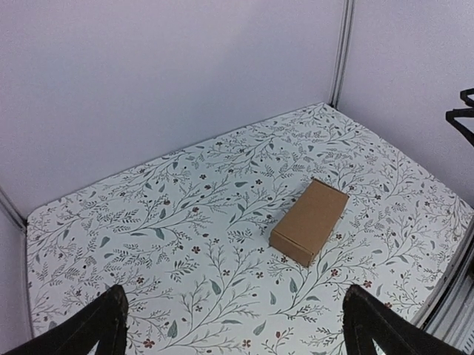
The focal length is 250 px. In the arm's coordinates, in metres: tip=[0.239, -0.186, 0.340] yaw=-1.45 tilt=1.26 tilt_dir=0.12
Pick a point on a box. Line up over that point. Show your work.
Box: at (301, 232)
Going straight down, the gripper lands: below the picture
Offset right in the picture ~ 0.127 m
Offset up in the picture ~ 0.227 m
Picture right, in the arm's axes = (cos(yaw), sin(yaw)) = (cos(-1.45), sin(-1.45)) = (0.121, -0.993)
Picture up, in the arm's axes = (-sin(yaw), cos(yaw)) = (0.993, 0.121)
Move = offset right * picture right + offset up * picture up = 0.127 * (0.121, -0.993) + 0.227 * (0.993, 0.121) = (0.241, -0.099) m
Goal = tip + move = (0.239, -0.186) + (0.241, -0.099) = (0.480, -0.285) m
Distance to move = sqrt(0.241**2 + (-0.099)**2) = 0.261 m
Lined up before moving (within 0.02 m)? 0.261 >= 0.02, so no
